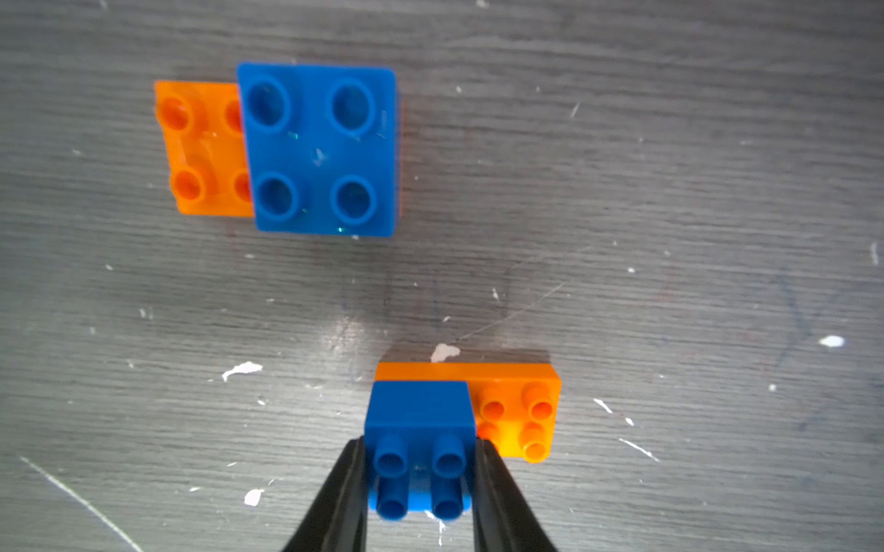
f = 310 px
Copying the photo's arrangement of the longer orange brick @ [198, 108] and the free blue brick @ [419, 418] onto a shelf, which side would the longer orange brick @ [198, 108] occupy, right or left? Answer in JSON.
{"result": "left"}
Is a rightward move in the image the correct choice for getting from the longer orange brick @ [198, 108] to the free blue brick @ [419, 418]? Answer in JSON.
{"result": "yes"}
